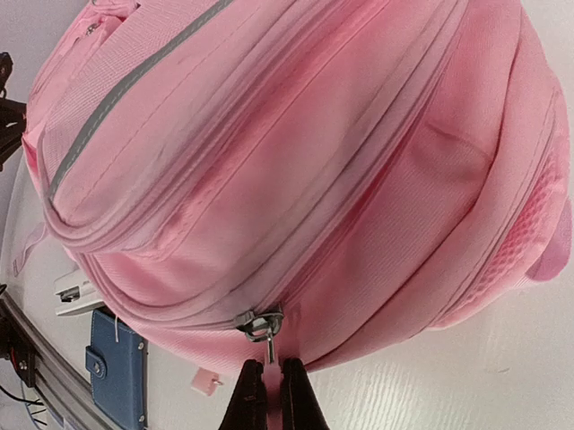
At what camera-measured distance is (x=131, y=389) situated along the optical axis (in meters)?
0.22

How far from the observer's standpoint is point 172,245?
10.0 cm

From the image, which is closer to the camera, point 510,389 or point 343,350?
point 343,350

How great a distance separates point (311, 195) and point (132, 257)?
0.224ft

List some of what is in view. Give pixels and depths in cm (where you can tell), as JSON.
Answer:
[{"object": "bag", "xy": [296, 152]}, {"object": "metal zip slider", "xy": [258, 321], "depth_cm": 8.6}, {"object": "wallet", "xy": [117, 367], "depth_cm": 22.5}]

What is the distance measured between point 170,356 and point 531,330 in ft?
0.83

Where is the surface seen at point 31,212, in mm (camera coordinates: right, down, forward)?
(-387, -5, 374)

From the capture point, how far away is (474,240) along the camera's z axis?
10.2 cm

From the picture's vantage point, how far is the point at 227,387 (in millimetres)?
197

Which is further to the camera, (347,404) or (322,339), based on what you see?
(347,404)

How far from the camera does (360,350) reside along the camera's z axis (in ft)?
0.33

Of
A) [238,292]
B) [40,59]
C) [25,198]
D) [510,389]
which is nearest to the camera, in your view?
[238,292]

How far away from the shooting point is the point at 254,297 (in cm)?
9.3

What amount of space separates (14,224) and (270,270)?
1.837 ft

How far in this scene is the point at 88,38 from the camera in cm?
16.6

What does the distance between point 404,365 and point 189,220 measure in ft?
0.48

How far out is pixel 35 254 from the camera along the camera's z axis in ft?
1.14

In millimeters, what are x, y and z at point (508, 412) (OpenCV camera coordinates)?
(136, 117, 123)
